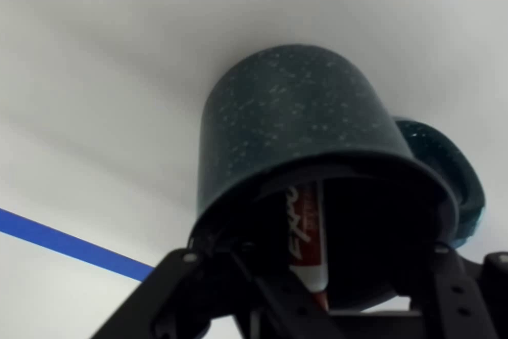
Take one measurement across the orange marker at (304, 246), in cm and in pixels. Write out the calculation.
True size ≈ 1.4 cm
Endpoints: (288, 247), (325, 245)
Size in the image = √((325 − 288)² + (247 − 245)²) = 37 px
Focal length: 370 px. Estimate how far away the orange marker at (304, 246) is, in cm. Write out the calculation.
Distance = focal length × true size / size in the image = 370 × 1.4 / 37 = 14.0 cm
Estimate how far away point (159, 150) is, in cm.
21.4
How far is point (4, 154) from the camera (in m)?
0.208
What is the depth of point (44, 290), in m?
0.307
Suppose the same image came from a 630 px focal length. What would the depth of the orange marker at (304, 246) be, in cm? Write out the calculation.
Distance = focal length × true size / size in the image = 630 × 1.4 / 37 = 23.8 cm
